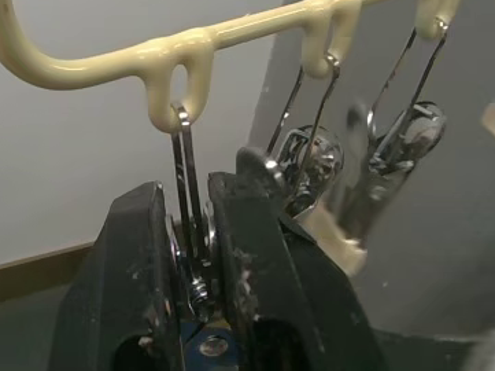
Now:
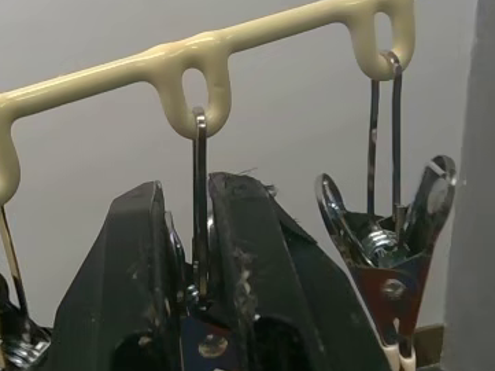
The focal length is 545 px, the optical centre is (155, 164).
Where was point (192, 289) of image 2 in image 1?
on the gripper
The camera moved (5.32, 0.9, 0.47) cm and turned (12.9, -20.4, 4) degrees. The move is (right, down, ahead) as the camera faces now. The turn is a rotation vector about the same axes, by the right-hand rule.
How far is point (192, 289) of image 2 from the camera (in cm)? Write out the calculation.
In image 1: it moves with the camera, so can't triangulate
Estimated depth ≈ 9.5 cm
